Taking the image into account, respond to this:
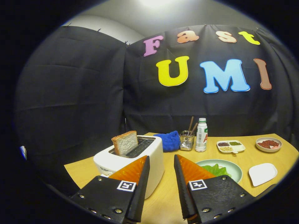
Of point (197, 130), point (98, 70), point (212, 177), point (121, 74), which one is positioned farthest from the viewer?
point (121, 74)

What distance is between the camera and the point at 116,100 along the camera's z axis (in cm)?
106.8

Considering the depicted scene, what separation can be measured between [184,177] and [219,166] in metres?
0.335

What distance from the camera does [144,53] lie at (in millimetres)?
974

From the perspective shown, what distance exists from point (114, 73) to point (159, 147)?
1.050m

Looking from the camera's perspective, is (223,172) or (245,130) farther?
(245,130)

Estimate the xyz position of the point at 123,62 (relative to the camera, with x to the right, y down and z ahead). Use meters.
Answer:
(-0.341, -0.697, 1.099)

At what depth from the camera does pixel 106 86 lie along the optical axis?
954 mm

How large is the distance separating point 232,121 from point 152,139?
2.015 ft

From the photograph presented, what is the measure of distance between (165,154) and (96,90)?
2.806 ft

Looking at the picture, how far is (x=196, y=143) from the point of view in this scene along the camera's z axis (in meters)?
0.464

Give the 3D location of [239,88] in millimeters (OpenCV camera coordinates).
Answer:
(605, -204, 478)

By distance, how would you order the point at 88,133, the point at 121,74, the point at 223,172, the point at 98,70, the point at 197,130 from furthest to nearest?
the point at 121,74 > the point at 98,70 > the point at 88,133 > the point at 197,130 > the point at 223,172

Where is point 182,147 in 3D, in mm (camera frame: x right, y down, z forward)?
(176, 222, 501)

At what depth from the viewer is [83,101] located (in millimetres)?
762

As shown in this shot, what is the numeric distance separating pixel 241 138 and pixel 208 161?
1.462 feet

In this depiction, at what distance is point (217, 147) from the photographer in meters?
0.453

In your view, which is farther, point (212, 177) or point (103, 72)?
point (103, 72)

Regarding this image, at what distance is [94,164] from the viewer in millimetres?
382

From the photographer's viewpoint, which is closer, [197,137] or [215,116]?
[197,137]

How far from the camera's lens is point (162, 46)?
849 mm

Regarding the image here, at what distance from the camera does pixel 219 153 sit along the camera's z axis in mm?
383

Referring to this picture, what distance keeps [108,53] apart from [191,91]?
99.9 centimetres
